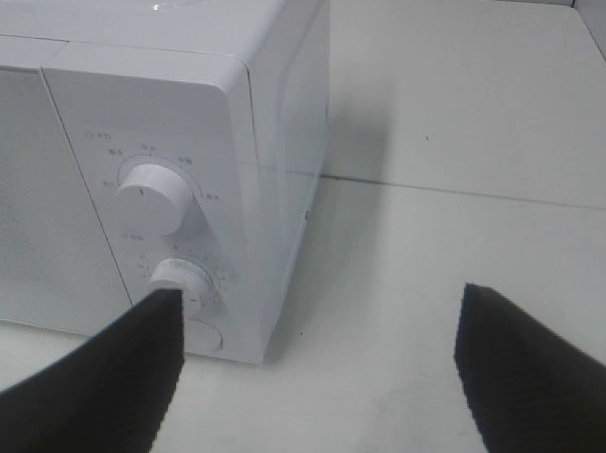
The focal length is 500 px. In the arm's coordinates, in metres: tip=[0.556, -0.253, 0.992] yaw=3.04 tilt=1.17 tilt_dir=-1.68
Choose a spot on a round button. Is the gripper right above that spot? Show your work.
Round button: pixel (154, 198)
Where the gripper would land: below the picture
Gap right in the picture ≈ -0.083 m
Gap up in the picture ≈ 0.121 m
Picture right, in the arm's axes = (cos(yaw), sin(yaw)) = (cos(3.04), sin(3.04)) = (-0.995, 0.101)
Picture up, in the arm's axes = (-sin(yaw), cos(yaw)) = (-0.101, -0.995)
Move = gap right × picture right + gap up × picture up = -0.083 × (-0.995, 0.101) + 0.121 × (-0.101, -0.995) = (0.070, -0.129) m
New position = tip + move = (0.556, -0.253) + (0.070, -0.129) = (0.626, -0.382) m
Distance to move = √(0.070² + (-0.129)²) = 0.147 m
Lined up (within 0.02 m)? 0.147 ≥ 0.02, so no
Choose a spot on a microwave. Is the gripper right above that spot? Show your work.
Microwave: pixel (163, 97)
Where the gripper would land: below the picture
Gap right in the picture ≈ -0.073 m
Gap up in the picture ≈ 0.140 m
Picture right, in the arm's axes = (cos(yaw), sin(yaw)) = (cos(3.04), sin(3.04)) = (-0.995, 0.101)
Picture up, in the arm's axes = (-sin(yaw), cos(yaw)) = (-0.101, -0.995)
Move = gap right × picture right + gap up × picture up = -0.073 × (-0.995, 0.101) + 0.140 × (-0.101, -0.995) = (0.058, -0.147) m
New position = tip + move = (0.556, -0.253) + (0.058, -0.147) = (0.614, -0.400) m
Distance to move = √(0.058² + (-0.147)²) = 0.158 m
Lined up (within 0.02 m)? 0.158 ≥ 0.02, so no
